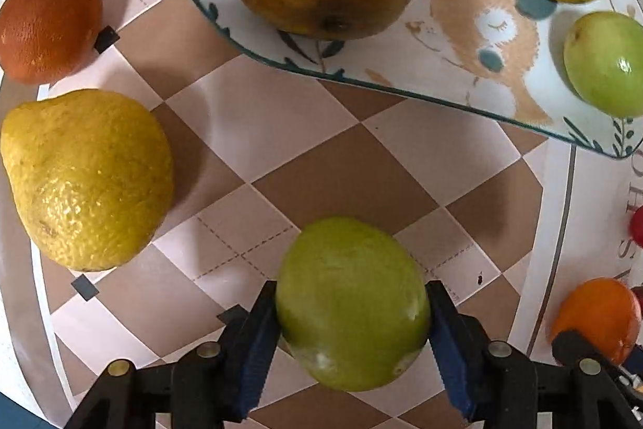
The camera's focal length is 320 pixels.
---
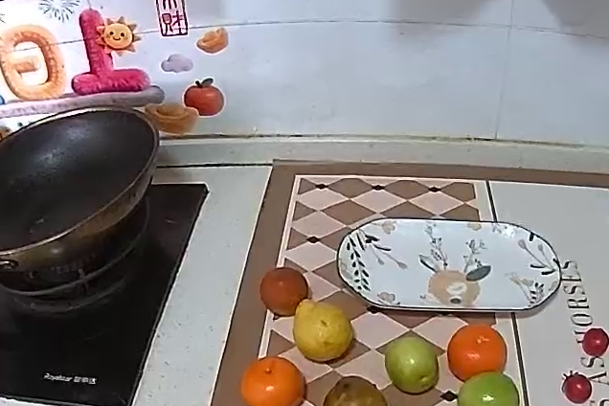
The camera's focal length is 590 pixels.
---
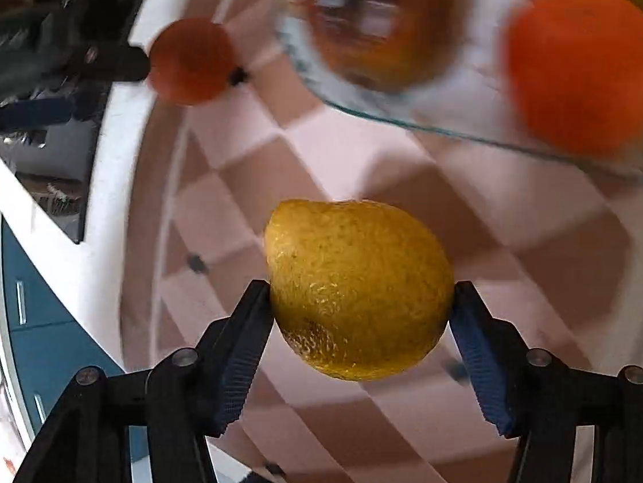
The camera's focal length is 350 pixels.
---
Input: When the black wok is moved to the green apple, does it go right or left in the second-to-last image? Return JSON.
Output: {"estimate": "right"}
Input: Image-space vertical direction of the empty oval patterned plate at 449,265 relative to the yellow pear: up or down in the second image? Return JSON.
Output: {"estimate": "up"}
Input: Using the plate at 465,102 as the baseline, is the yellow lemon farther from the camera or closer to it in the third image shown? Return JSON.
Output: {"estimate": "closer"}
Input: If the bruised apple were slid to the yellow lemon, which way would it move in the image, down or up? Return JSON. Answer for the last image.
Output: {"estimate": "down"}
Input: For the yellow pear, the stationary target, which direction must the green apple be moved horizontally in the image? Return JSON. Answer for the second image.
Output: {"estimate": "left"}
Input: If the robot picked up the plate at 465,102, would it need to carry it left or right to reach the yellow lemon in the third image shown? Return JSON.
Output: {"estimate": "left"}
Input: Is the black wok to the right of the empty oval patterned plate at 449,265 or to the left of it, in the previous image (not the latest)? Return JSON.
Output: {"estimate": "left"}
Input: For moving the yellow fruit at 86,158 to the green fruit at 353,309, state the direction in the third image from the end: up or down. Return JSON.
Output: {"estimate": "down"}
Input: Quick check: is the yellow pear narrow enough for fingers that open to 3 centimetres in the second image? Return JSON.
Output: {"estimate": false}
